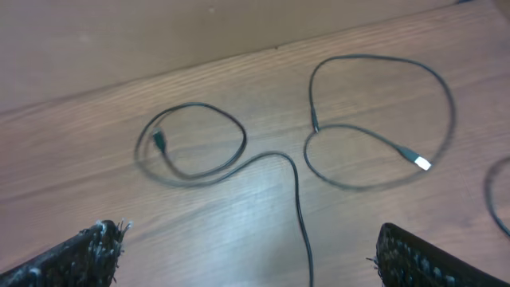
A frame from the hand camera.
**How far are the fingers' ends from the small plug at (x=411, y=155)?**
392 mm.

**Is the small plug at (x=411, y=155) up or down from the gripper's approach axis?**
Down.

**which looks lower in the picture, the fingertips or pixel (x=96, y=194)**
The fingertips.

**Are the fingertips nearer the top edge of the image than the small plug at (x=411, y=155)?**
No.

